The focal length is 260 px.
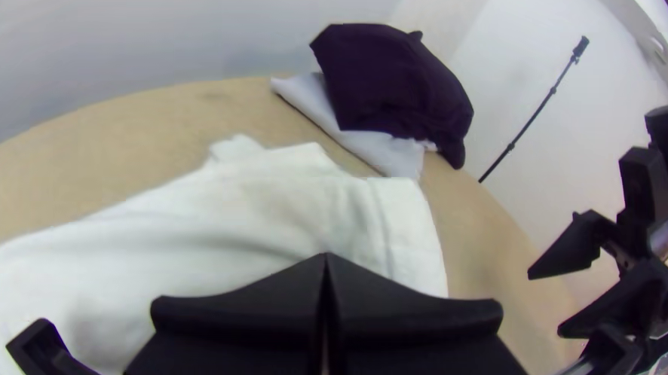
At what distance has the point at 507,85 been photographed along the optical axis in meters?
1.222

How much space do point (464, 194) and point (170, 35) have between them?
0.497 m

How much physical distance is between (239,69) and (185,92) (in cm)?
23.0

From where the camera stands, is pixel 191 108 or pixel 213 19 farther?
pixel 213 19

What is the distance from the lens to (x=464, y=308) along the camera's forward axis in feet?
0.133

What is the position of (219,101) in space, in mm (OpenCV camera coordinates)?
(-124, -94, 252)

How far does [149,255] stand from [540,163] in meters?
1.735

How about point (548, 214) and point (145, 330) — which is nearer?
point (145, 330)

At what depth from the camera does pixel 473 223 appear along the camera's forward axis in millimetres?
304

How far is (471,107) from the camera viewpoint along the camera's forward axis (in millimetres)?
378

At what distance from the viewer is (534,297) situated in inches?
10.15

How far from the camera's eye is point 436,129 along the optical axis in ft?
1.111

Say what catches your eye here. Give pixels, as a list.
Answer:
- white cloth [207, 218]

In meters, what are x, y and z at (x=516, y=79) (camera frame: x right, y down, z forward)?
(1.095, -0.648, 1.171)

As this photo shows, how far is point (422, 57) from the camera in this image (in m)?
0.262

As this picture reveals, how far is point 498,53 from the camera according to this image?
1189mm

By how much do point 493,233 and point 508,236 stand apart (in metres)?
0.049

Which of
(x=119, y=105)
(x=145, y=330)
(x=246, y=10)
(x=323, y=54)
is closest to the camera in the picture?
(x=145, y=330)
